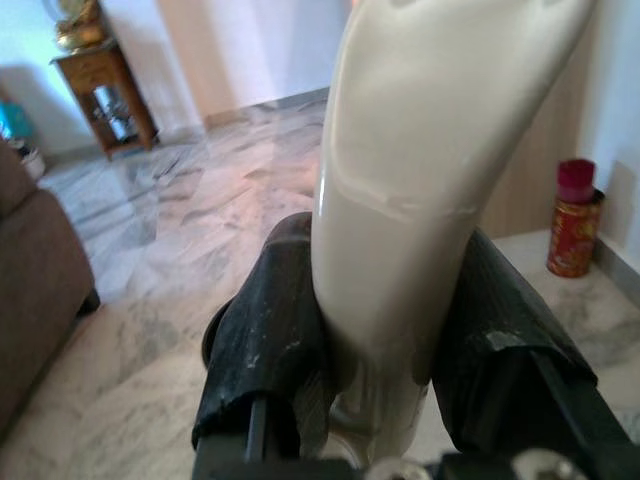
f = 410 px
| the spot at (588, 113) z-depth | 100.3 cm. |
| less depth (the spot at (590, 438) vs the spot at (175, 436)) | The spot at (590, 438). |
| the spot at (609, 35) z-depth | 89.9 cm. |
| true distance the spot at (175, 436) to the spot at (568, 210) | 106.9 cm. |
